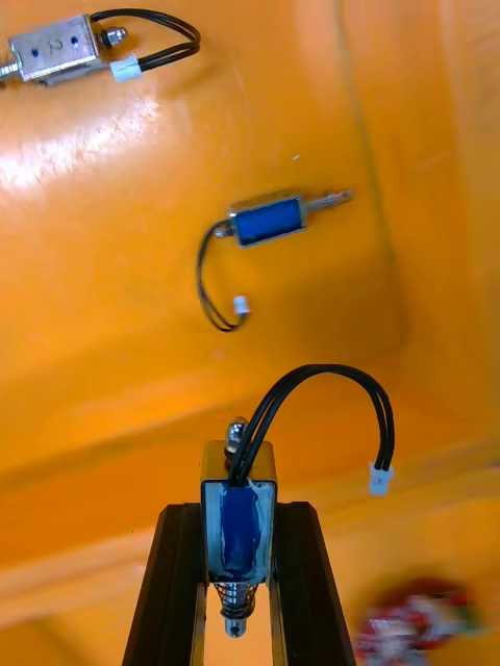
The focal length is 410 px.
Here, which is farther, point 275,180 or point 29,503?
point 29,503

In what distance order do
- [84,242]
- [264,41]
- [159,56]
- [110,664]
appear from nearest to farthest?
1. [159,56]
2. [264,41]
3. [84,242]
4. [110,664]

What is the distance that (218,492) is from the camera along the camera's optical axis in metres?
0.088

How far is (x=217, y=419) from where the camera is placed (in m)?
0.213

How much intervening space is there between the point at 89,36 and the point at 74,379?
151mm

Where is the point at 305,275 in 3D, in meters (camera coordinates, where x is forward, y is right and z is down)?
(0.192, 0.031, -0.022)

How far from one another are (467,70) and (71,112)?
0.460 feet

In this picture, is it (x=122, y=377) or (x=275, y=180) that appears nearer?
(x=275, y=180)

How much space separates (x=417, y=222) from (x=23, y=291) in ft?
0.575

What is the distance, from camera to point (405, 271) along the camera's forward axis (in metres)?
0.184

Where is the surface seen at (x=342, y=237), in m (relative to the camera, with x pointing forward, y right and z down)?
(0.185, 0.046, -0.039)

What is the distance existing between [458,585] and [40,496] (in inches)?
11.14

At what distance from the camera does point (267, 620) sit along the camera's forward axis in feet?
0.961

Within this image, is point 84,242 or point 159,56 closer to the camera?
point 159,56

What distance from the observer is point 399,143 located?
14.9cm

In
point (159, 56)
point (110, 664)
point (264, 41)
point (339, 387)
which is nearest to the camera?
point (159, 56)

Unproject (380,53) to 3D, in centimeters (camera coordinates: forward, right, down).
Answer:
(14.5, 5.1, -9.7)

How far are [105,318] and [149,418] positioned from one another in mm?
61

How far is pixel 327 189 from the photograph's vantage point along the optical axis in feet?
0.579

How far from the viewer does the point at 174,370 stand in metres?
0.211

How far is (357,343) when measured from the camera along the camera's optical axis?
206 millimetres

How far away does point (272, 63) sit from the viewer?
0.515 ft

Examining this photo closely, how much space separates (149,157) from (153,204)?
1.9 centimetres
